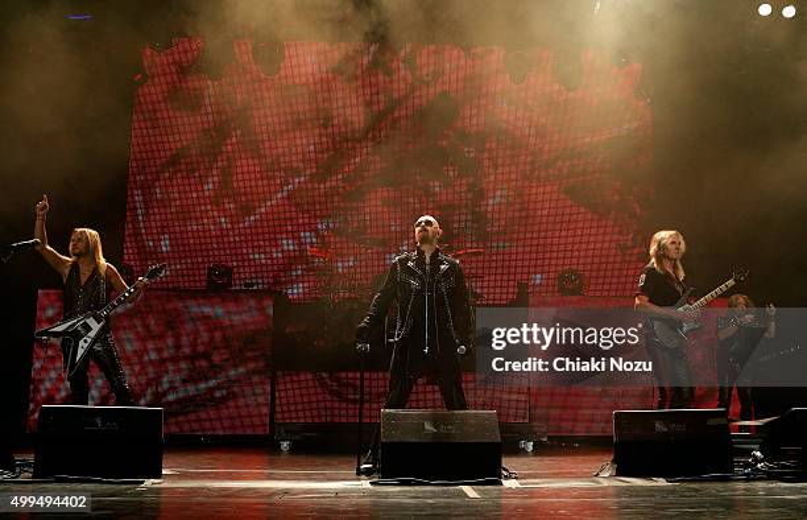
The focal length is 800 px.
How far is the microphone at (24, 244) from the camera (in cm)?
527.3
